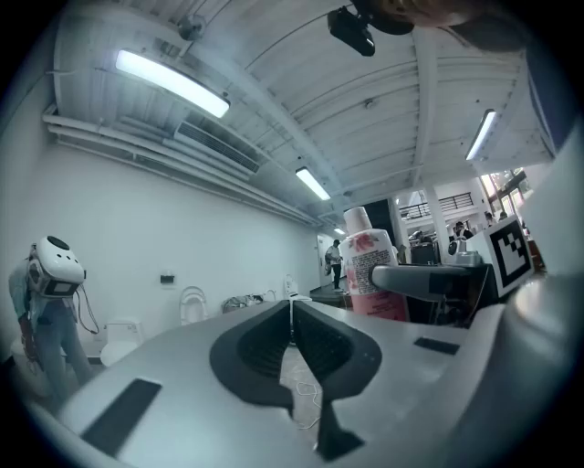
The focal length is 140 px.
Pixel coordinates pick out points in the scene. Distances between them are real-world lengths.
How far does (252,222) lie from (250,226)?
10.1 cm

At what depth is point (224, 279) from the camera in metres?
2.099

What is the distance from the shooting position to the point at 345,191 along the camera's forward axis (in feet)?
8.888

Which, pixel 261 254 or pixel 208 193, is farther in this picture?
pixel 261 254

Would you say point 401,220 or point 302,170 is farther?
point 401,220

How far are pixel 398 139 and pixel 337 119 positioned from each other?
3.796 ft

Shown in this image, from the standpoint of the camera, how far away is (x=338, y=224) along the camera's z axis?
5.379m

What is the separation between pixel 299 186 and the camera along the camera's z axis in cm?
305.3

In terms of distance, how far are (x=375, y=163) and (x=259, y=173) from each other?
224.5 cm

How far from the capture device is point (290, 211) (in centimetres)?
343.9

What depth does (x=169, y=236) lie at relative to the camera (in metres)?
1.542

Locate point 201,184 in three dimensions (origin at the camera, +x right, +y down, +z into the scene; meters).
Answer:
(-1.509, -0.797, 2.007)

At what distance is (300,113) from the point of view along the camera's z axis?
54.50 inches

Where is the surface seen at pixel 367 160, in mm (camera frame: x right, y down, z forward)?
(1409, -1334, 2228)

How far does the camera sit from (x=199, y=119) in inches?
48.05

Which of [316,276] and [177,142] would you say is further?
[316,276]

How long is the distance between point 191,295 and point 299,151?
8.490 ft

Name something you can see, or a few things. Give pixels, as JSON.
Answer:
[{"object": "bottle", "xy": [369, 275]}]
